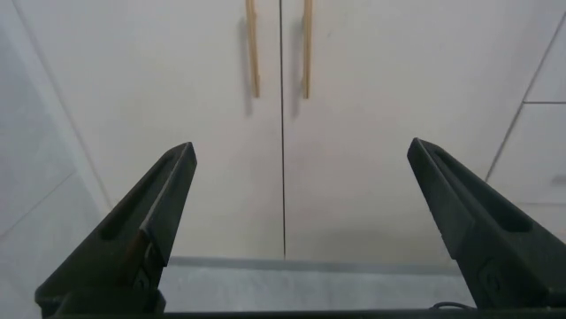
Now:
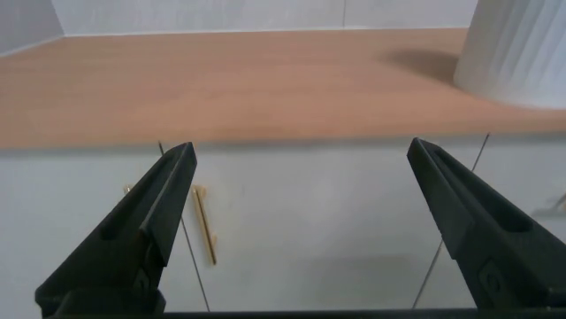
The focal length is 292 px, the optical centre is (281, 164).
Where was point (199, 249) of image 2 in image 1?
[292, 90]
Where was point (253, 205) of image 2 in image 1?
[352, 33]
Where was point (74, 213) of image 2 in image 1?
[197, 33]
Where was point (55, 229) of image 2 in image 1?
[176, 53]
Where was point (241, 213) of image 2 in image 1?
[340, 43]
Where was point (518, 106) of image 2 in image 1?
out of view
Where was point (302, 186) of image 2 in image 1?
[400, 13]
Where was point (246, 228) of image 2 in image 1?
[340, 64]
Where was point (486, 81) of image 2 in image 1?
out of view
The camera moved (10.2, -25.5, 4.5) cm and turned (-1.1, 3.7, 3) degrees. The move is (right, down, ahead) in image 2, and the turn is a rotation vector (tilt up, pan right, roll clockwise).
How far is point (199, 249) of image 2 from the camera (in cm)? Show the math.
Same point in image 1: (292, 90)
Lens distortion: small
Corrected for the turn = (292, 90) rotated by (1.1, -3.7, -3) degrees = (269, 84)
Disparity in y = 84 - 249 = -165 px
Pixels from centre = 84 - 164 = -80 px
Depth = (focal length * move down - pixels from centre * move ahead) / disparity = (292 * (-25.5) - (-80) * 4.5) / (-165) = (-7446 - (-360)) / (-165) = -7086 / (-165) = 42.9 cm
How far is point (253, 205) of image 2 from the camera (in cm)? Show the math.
Same point in image 1: (352, 33)
Lens distortion: small
Corrected for the turn = (352, 33) rotated by (1.1, -3.7, -3) degrees = (326, 25)
Disparity in y = 25 - 205 = -180 px
Pixels from centre = 25 - 164 = -139 px
Depth = (focal length * move down - pixels from centre * move ahead) / disparity = (292 * (-25.5) - (-139) * 4.5) / (-180) = (-7446 - (-625.5)) / (-180) = -6820.5 / (-180) = 37.9 cm
